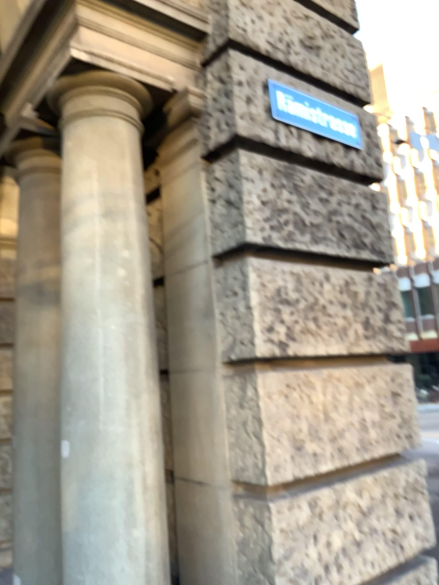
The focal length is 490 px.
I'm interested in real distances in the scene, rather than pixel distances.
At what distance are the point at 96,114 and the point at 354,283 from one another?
1514mm

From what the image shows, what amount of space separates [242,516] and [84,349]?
3.15ft

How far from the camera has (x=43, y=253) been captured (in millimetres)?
2607

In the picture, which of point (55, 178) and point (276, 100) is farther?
point (55, 178)

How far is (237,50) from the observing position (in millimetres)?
2471

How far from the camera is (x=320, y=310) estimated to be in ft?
7.82

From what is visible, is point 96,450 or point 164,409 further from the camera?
point 164,409

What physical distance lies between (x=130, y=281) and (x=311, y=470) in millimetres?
1139

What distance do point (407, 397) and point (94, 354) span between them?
1731mm

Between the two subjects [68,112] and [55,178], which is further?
[55,178]

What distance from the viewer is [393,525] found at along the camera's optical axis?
241 cm

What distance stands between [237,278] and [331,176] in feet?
2.89

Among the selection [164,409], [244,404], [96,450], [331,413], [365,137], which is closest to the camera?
[96,450]

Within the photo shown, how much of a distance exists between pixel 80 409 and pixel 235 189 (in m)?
1.17

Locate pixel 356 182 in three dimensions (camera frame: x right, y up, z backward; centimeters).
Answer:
(78, 59, -281)

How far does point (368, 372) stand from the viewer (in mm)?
2521

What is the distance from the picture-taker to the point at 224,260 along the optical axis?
7.47ft

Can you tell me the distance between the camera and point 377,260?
2768mm

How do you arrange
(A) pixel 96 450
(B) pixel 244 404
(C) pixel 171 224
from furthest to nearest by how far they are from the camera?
(C) pixel 171 224 → (B) pixel 244 404 → (A) pixel 96 450

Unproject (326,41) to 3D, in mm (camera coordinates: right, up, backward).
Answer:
(635, 1437, -2895)

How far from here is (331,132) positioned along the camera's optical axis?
106 inches

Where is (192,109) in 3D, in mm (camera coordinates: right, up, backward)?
(-134, 893, -2498)

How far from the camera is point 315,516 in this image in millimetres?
2105
